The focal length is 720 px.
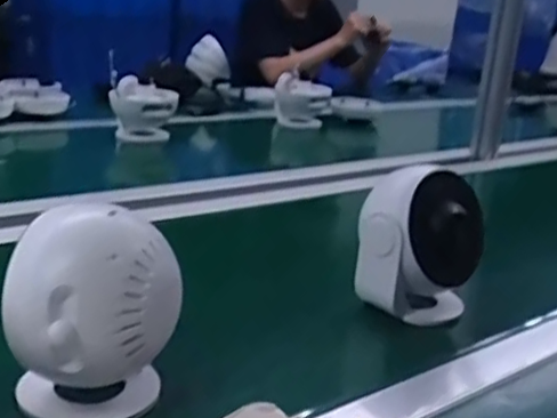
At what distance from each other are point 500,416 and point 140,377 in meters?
0.258

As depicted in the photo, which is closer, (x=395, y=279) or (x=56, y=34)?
(x=395, y=279)

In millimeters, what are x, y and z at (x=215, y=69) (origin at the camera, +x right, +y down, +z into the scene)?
(-145, -320, 1658)

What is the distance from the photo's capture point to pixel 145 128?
47.41 inches

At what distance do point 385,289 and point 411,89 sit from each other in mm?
1664

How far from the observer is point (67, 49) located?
244.0cm

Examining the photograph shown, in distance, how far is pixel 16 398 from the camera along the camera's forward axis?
1.545 feet

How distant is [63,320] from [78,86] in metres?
2.192

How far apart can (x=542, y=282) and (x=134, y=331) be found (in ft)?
3.465

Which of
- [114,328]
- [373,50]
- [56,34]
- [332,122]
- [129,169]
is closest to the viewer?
[114,328]

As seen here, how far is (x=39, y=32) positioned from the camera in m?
2.429

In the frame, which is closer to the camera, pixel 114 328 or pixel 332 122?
pixel 114 328

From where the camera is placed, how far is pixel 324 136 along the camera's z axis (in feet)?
5.358

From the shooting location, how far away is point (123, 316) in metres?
0.420

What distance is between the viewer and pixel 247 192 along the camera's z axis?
0.921 meters

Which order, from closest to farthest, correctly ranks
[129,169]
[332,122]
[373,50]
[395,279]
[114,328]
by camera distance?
[114,328] < [395,279] < [129,169] < [332,122] < [373,50]

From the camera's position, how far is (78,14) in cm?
240.2

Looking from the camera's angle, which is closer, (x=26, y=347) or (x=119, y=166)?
(x=26, y=347)

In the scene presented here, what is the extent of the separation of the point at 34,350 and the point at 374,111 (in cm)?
121.0

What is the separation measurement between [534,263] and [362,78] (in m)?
0.876

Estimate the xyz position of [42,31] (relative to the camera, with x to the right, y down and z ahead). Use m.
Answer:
(-0.792, -0.596, 2.426)

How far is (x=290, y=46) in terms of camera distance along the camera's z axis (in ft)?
6.372

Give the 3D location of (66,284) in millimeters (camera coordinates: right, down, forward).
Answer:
(-121, 43, 414)
